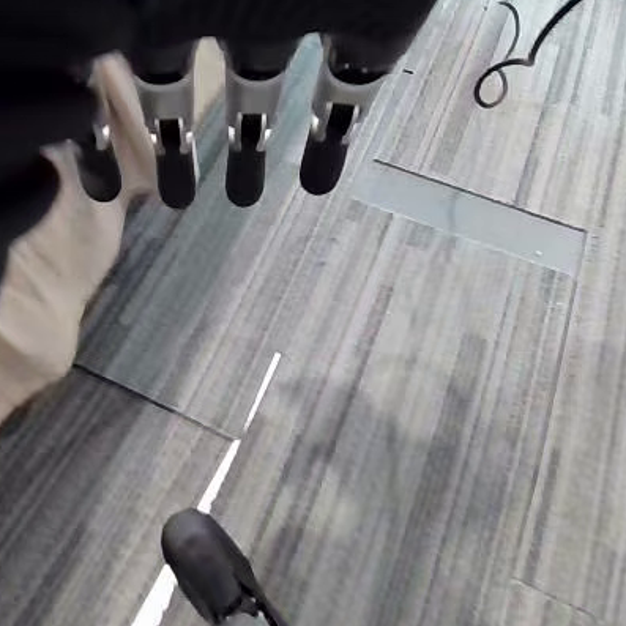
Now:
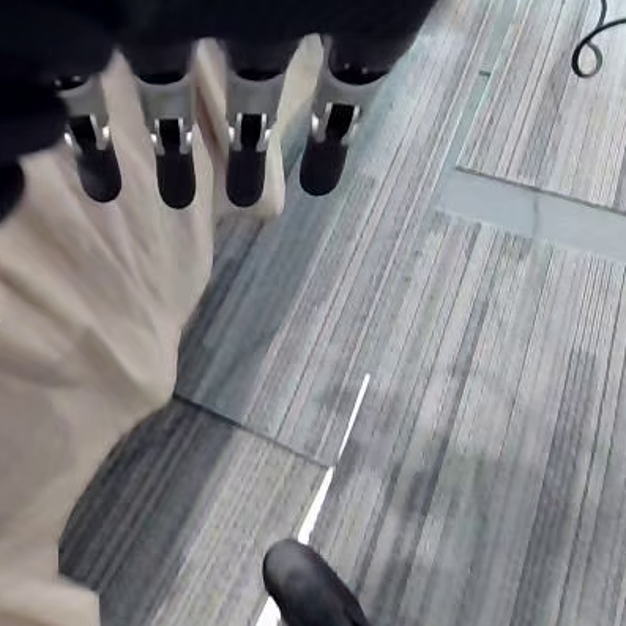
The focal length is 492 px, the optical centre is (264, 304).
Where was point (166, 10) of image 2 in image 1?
on the gripper
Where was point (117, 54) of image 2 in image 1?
on the gripper
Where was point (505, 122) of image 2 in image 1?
on the gripper
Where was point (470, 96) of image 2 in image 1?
on the gripper
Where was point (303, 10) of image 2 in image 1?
on the gripper
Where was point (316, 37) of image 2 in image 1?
on the gripper
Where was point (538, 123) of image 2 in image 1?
on the gripper
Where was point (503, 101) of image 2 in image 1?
on the gripper
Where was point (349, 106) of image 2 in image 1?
on the gripper
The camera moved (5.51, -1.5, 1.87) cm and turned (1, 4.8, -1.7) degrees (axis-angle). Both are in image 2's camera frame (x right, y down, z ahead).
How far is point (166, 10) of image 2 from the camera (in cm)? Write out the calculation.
Match in image 1: it moves with the camera, so can't triangulate
Depth by eye ≈ 7.3 cm
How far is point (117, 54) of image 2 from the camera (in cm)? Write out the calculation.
Match in image 1: it moves with the camera, so can't triangulate
Depth by eye ≈ 10.0 cm
